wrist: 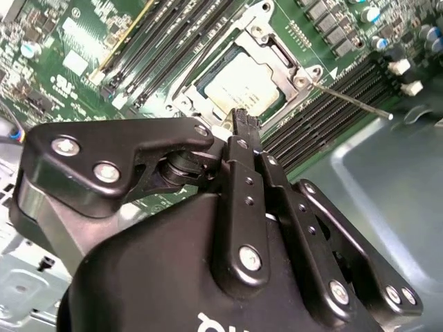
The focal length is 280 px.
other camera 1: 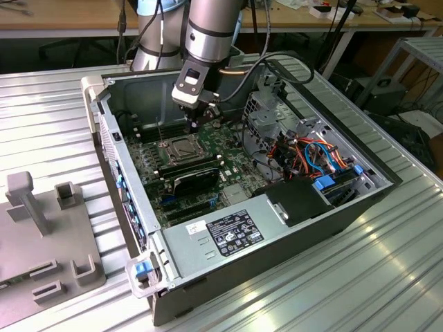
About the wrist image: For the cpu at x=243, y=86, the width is 42 millimetres.
